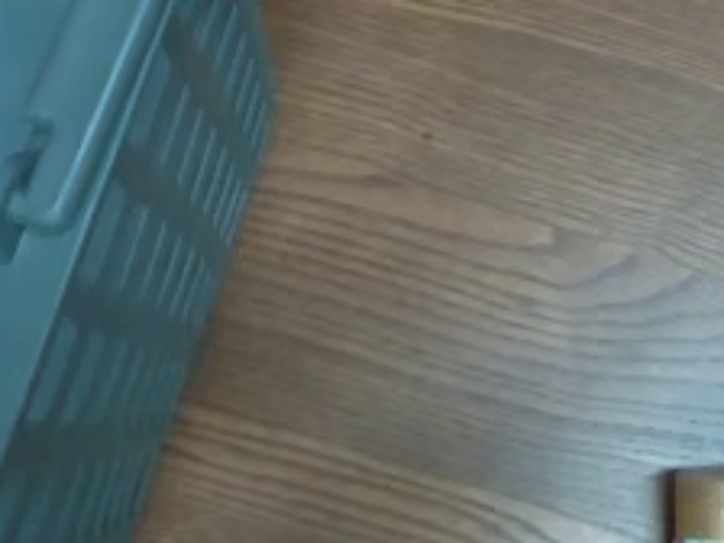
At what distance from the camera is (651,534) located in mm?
451

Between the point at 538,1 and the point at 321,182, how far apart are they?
0.441ft

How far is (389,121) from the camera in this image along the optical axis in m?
0.498

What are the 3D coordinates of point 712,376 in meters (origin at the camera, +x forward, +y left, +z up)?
(0.460, -0.159, -0.048)

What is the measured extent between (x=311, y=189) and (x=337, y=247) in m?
0.030

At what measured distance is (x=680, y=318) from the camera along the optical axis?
46.6 cm

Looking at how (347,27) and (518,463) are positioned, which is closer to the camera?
(518,463)

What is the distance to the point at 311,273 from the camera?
48.9 cm

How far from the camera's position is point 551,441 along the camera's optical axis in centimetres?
46.4

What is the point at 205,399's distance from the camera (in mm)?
484

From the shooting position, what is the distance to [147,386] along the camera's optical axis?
391 millimetres

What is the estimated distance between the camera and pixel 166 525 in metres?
0.477

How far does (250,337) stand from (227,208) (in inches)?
2.95

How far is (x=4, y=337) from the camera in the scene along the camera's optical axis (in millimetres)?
213

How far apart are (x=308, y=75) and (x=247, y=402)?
15.2cm

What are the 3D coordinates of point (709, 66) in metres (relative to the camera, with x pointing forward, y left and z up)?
(0.485, -0.166, 0.099)

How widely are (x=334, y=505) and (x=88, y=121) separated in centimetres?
29.7

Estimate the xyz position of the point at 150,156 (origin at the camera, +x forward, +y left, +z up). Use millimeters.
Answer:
(300, 54, 30)

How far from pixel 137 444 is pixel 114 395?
0.210ft
